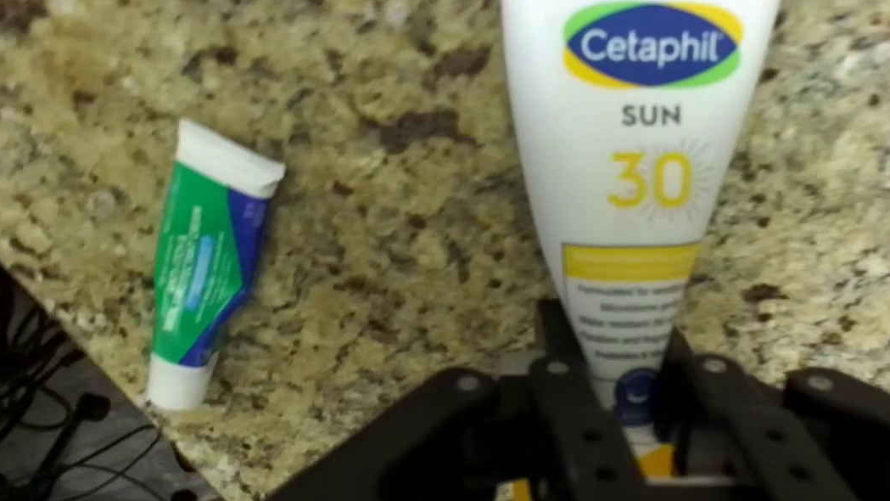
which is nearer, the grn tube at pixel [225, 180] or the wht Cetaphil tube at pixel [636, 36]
The wht Cetaphil tube sits closer.
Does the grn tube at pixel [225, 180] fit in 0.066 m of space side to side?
Yes.
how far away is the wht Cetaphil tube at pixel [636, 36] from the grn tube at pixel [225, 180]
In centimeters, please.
I get 14.3 cm.
